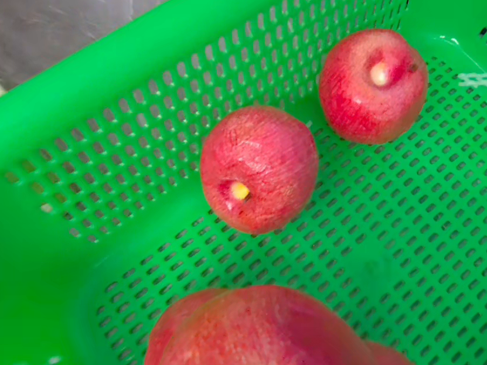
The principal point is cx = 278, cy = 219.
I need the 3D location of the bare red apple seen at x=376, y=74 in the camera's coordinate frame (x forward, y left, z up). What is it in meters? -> (0.210, -0.055, 0.068)
